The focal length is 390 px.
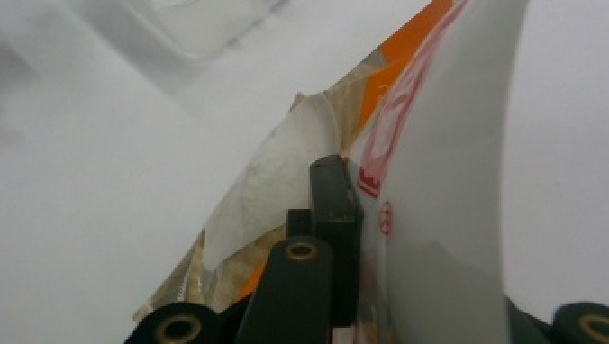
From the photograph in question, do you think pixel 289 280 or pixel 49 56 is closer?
pixel 289 280

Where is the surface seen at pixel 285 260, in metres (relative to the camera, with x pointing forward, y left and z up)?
(0.071, 0.003, -0.016)

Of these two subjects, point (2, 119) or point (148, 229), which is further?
point (2, 119)

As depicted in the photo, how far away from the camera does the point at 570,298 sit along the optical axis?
6.58 inches

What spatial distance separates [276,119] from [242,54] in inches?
2.46

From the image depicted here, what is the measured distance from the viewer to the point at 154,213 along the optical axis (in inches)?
8.84

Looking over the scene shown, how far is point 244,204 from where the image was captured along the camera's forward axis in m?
0.212

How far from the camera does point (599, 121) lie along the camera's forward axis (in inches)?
7.94

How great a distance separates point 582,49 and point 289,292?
0.811ft

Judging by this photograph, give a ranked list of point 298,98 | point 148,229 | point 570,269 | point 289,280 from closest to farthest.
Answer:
point 289,280
point 570,269
point 148,229
point 298,98

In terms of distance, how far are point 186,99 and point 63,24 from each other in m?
0.156

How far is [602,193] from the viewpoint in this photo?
0.184 meters

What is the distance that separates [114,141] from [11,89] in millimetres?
116

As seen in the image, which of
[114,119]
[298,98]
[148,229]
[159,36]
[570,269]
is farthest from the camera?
[159,36]

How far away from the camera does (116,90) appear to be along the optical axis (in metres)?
0.276

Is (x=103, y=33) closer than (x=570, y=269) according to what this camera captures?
No

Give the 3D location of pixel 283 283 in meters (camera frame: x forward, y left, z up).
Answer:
(0.065, 0.003, -0.019)

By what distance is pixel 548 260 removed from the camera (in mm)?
175

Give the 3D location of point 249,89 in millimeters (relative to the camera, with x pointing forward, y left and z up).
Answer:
(253, 36, 54)

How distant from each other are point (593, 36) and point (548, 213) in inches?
4.76

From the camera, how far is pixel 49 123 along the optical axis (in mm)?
273

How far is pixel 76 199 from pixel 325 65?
175mm

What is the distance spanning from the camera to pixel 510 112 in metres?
0.212
